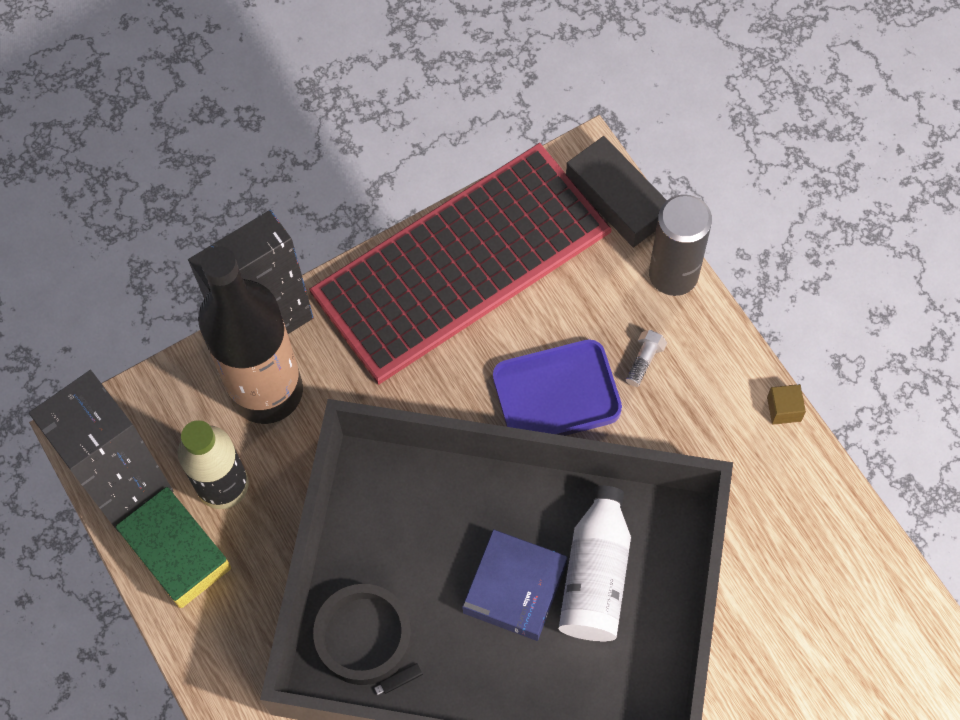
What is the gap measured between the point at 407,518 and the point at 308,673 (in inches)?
7.12

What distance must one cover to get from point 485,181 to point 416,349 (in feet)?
0.69

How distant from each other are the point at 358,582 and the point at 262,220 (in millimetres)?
367

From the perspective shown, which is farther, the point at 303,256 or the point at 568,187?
the point at 303,256

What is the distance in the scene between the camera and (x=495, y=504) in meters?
1.66

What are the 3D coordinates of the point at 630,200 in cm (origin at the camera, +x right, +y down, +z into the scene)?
(15.9, -16.9, 175.2)

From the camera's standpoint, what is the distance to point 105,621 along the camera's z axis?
2.48 metres

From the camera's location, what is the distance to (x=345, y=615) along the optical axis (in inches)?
63.65

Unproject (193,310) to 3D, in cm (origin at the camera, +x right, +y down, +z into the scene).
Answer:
(-46.4, -8.0, 267.9)

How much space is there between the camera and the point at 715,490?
1629mm

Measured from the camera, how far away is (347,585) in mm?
1628

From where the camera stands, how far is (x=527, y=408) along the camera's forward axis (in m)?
1.70

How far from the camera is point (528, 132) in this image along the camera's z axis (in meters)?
2.79

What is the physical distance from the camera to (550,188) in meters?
1.78

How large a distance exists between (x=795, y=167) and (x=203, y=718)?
1.56 meters

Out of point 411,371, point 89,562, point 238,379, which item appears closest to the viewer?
point 238,379

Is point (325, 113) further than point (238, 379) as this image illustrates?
Yes

